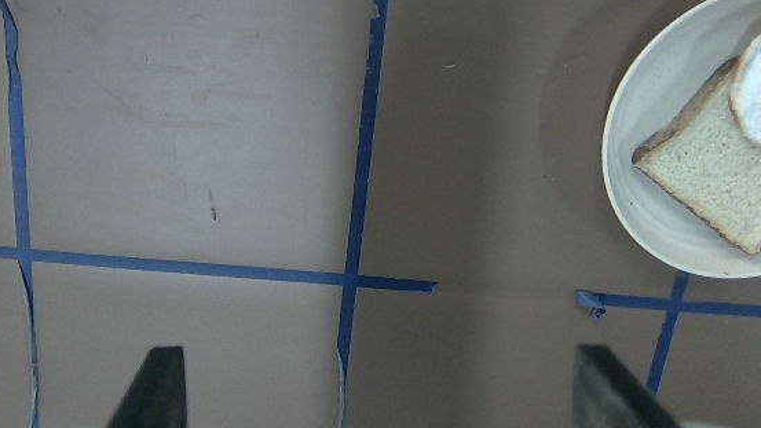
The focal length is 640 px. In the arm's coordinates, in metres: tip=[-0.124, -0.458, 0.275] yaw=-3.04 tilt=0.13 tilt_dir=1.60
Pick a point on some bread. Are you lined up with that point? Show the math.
Bread: at (701, 158)
Spot straight below the gripper: (348, 118)
Gap right in the picture ≈ 0.230 m
Gap up in the picture ≈ -0.027 m
Picture right, in the arm's axes = (cos(yaw), sin(yaw)) = (cos(-3.04), sin(-3.04)) = (-0.995, -0.101)
Picture up, in the arm's axes = (-sin(yaw), cos(yaw)) = (0.101, -0.995)
Move = gap right × picture right + gap up × picture up = 0.230 × (-0.995, -0.101) + (-0.027) × (0.101, -0.995) = (-0.232, 0.004) m
New position = tip + move = (-0.124, -0.458) + (-0.232, 0.004) = (-0.356, -0.454) m
Distance to move = √((-0.232)² + 0.004²) = 0.232 m
Lined up (within 0.02 m)? 0.232 ≥ 0.02, so no
